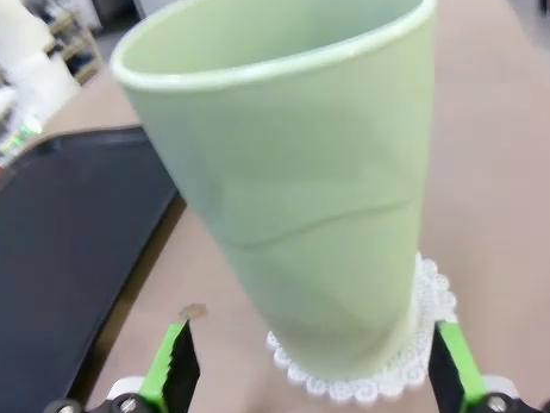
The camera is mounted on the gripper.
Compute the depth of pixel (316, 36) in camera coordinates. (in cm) 14 cm.
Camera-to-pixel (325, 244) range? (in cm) 11 cm.
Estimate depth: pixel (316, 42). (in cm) 14 cm.
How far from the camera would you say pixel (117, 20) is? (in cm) 444 cm.
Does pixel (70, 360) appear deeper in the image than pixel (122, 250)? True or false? False.
